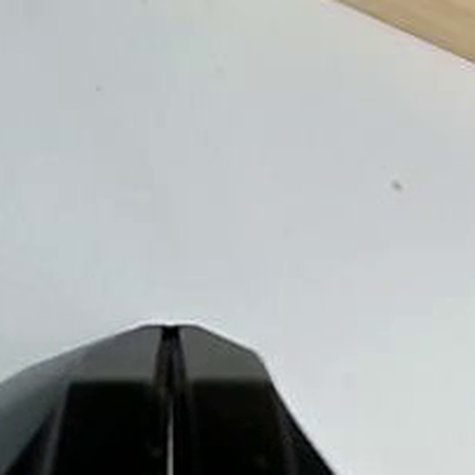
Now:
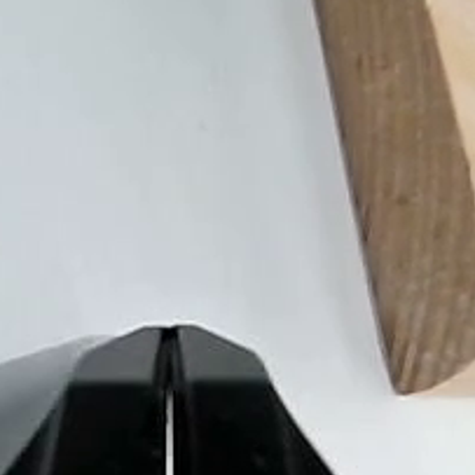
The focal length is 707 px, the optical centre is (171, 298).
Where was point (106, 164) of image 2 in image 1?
hidden
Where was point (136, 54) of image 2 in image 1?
[113, 255]
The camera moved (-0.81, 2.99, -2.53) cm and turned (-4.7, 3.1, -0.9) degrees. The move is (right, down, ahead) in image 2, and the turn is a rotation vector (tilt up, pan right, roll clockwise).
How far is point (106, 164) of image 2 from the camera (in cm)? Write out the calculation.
In image 1: hidden, so can't triangulate
Estimated depth ≈ 12.1 cm
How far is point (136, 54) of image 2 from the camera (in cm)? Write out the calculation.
In image 1: (113, 255)
Lens distortion: small
Without the rotation = (113, 255) rotated by (4.7, -3.1, 0.9) degrees = (75, 195)
Parallax in y = 195 − 54 = 141 px
Pixels from centre = 195 − 298 = -103 px
Depth = (focal length × move down − pixels from centre × move ahead) ÷ parallax = (707 × 2.99 − (-103) × (-2.53)) ÷ 141 = (2113.93 − 260.59) ÷ 141 = 1853.34 ÷ 141 = 13.1 cm
